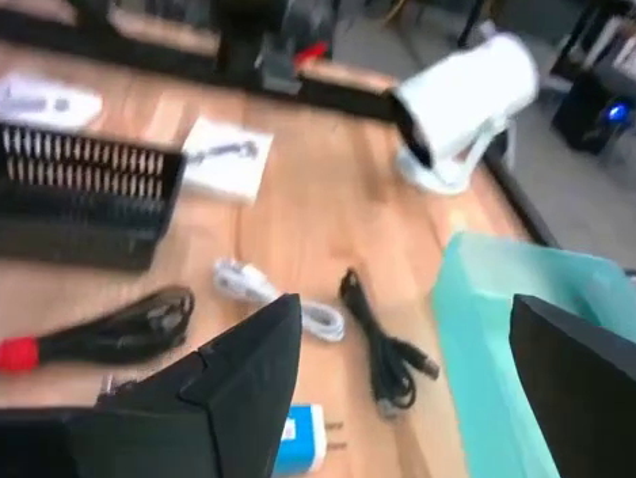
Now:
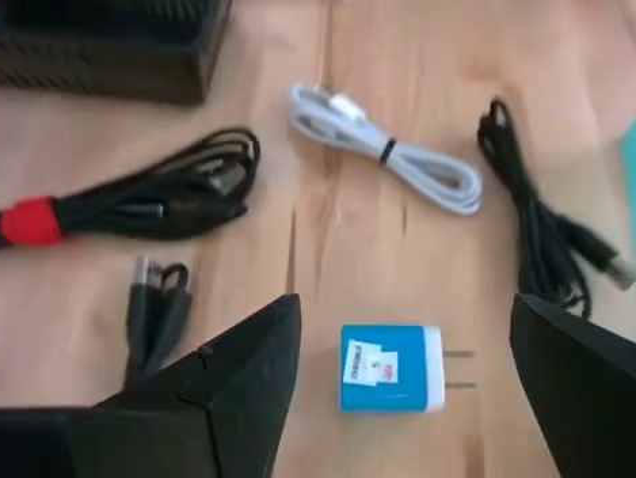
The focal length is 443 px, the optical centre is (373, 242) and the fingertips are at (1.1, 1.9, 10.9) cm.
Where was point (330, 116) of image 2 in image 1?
[242, 279]
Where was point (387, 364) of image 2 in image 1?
[288, 427]
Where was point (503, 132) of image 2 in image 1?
[355, 289]
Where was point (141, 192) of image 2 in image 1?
[106, 330]
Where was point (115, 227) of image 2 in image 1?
[85, 355]
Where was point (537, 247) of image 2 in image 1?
[381, 359]
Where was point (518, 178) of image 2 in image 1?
[367, 317]
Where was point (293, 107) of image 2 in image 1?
[215, 274]
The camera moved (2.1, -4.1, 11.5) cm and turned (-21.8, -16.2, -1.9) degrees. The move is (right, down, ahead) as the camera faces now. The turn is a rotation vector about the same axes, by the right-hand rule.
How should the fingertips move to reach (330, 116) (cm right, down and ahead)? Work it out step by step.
In image 1: (242, 279)
Lens distortion: small
Without the rotation = (242, 279) rotated by (21.8, 16.2, 1.9) degrees = (371, 105)
Shift in x = 371 − 330 = 41 px
Pixels from centre = 371 − 373 = -2 px
Depth = (focal length × move right − pixels from centre × move ahead) / shift = (443 × 2.1 − (-2) × 11.5) / 41 = (930.3 − (-23)) / 41 = 953.3 / 41 = 23.3 cm
Right of the camera = (x − centre x) × depth / focal length = (330 − 373) × 23.3 / 443 = -2.3 cm
Down from the camera = (y − centre y) × depth / focal length = (116 − 242) × 23.3 / 443 = -6.6 cm
From the fingertips = (right, down, depth) − fingertips = (-2.3, -6.6, 23.3) − (1.1, 1.9, 10.9) = (-3.4, -8.5, 12.4) cm
Would the fingertips close on that exact spot? no
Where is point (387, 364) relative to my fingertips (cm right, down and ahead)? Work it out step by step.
In image 1: (288, 427)
Lens distortion: small
Without the rotation = (288, 427) rotated by (21.8, 16.2, 1.9) degrees = (415, 246)
Shift in y = 246 − 364 = -118 px
Pixels from centre = 246 − 242 = 4 px
Depth = (focal length × move down − pixels from centre × move ahead) / shift = (443 × (-4.1) − 4 × 11.5) / (-118) = (-1816.3 − 46) / (-118) = -1862.3 / (-118) = 15.8 cm
Right of the camera = (x − centre x) × depth / focal length = (387 − 373) × 15.8 / 443 = 0.5 cm
Down from the camera = (y − centre y) × depth / focal length = (364 − 242) × 15.8 / 443 = 4.4 cm
From the fingertips = (right, down, depth) − fingertips = (0.5, 4.4, 15.8) − (1.1, 1.9, 10.9) = (-0.6, 2.5, 4.9) cm
Would the fingertips close on that exact spot? no
